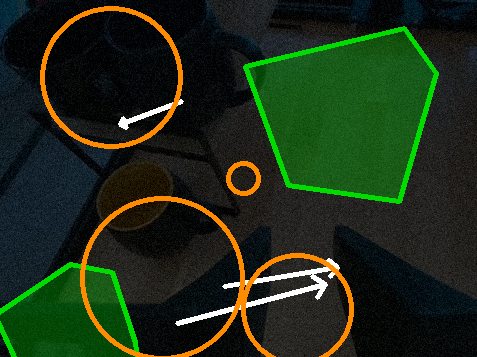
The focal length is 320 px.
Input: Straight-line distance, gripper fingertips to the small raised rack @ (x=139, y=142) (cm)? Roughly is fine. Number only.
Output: 27
